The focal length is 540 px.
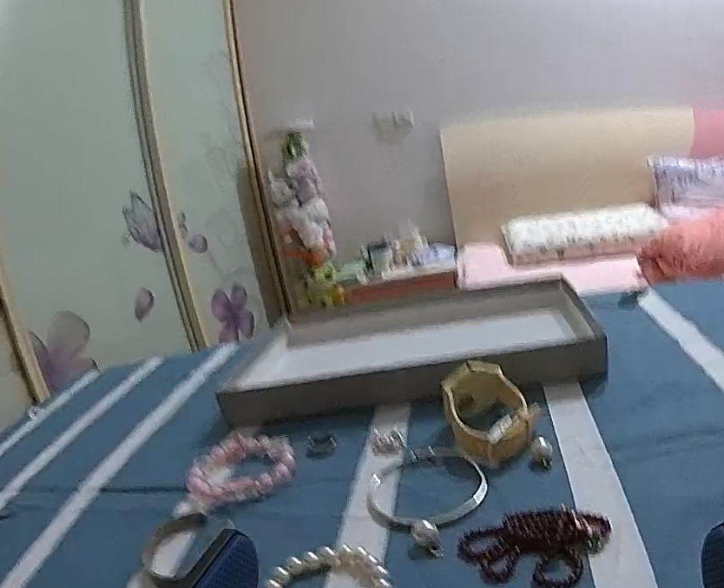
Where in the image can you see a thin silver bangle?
(427, 492)

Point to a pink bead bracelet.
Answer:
(240, 468)

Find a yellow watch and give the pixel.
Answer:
[489, 412]

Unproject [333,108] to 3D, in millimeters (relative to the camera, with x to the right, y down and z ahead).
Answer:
(-161, -871, 2421)

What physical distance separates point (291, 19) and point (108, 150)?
4.229ft

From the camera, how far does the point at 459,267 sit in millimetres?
2136

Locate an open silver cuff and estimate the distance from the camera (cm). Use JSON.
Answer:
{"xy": [174, 548], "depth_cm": 28.5}

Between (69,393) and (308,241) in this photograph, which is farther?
(308,241)

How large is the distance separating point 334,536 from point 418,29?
7.960ft

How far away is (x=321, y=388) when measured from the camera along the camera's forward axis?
41.9 centimetres

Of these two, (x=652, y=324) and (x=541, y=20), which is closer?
(x=652, y=324)

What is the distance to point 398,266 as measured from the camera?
2.31 meters

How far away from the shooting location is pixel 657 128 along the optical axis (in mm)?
2086

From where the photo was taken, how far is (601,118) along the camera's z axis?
7.044ft

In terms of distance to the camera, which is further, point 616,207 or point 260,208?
point 260,208

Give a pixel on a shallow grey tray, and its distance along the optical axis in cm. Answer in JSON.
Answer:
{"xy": [394, 383], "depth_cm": 40.7}

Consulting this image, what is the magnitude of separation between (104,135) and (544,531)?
1.67 meters

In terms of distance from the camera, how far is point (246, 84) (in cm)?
246.9

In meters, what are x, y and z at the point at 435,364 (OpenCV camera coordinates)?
(0.055, 0.053, 0.396)

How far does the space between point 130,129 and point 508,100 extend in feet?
5.20

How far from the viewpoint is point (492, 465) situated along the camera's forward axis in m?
0.29

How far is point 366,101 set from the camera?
2389mm
